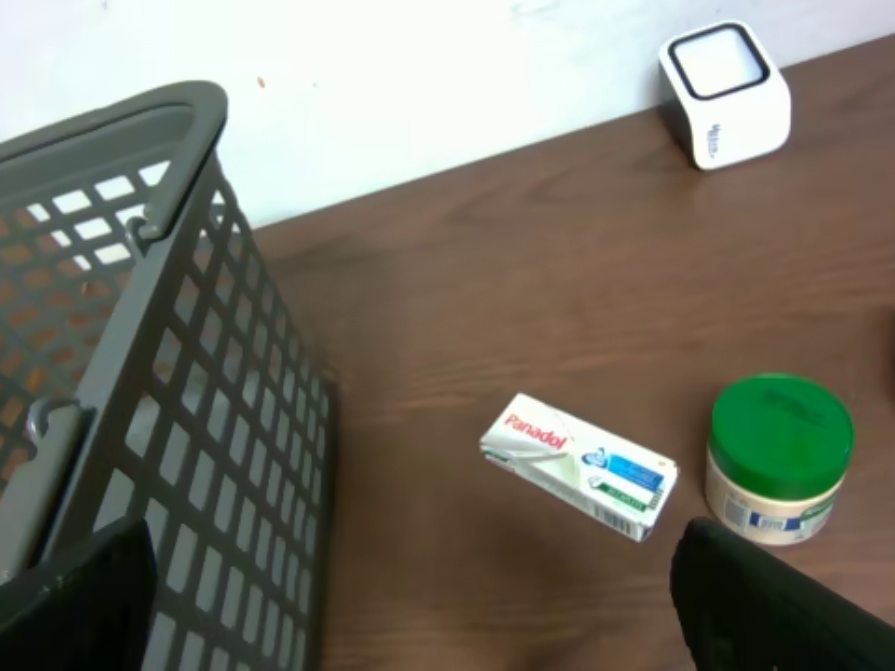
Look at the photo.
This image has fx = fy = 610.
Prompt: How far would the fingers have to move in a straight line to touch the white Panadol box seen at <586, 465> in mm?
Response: 317 mm

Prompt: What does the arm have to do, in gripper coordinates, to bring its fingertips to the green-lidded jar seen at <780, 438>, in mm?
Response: right by 187 mm; down by 110 mm; forward by 182 mm

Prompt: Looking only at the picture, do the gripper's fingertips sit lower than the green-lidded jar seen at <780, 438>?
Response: yes

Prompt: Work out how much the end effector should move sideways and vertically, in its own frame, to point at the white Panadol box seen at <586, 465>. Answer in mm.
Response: right by 110 mm; down by 173 mm

